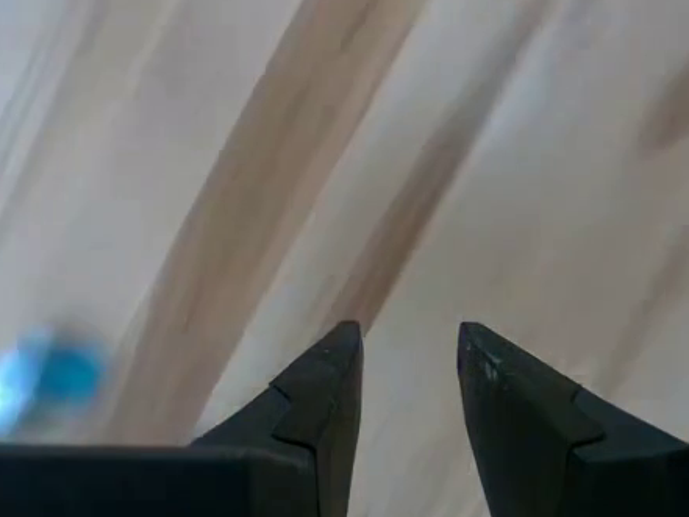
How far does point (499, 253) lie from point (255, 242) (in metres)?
0.099

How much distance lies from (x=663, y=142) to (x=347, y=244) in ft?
0.431

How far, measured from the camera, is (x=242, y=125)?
0.206 meters

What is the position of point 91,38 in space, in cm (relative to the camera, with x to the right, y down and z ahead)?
(-10.3, -9.0, 21.0)

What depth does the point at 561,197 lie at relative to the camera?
197mm

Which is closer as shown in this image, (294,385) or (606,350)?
(294,385)

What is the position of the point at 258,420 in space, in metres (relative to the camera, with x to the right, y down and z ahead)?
(-0.011, 0.021, 0.065)

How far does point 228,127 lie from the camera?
0.207 meters

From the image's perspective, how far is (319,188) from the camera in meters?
0.205

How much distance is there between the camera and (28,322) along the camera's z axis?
21.9cm

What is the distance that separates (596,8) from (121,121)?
19.5 cm

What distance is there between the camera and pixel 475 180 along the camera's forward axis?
0.200 meters

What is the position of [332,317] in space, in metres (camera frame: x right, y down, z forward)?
(-0.005, 0.024, 0.208)

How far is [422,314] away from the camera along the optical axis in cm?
20.5

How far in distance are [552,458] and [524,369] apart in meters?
0.019

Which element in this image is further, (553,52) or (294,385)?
(553,52)

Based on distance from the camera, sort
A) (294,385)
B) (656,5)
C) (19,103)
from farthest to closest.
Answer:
(19,103) → (656,5) → (294,385)

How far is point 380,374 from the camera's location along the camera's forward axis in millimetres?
207

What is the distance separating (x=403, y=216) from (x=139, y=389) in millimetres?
132

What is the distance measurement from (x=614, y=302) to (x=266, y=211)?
14.5 cm

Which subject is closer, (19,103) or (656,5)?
(656,5)

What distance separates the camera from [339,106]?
0.665ft

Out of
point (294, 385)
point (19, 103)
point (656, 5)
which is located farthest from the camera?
point (19, 103)
